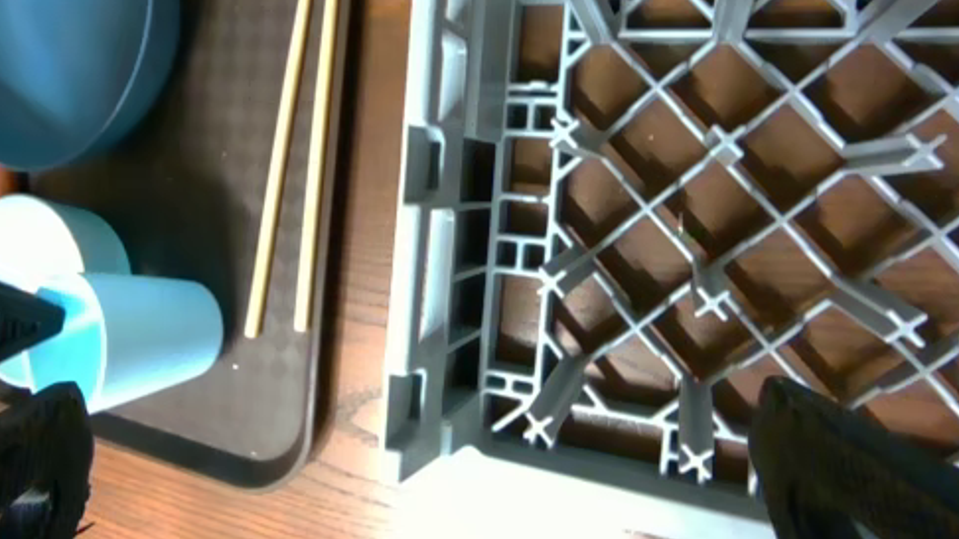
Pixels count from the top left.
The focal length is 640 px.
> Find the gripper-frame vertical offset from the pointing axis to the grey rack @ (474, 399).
14.8 centimeters down.
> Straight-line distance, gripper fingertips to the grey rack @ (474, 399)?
About 22.9 centimeters.
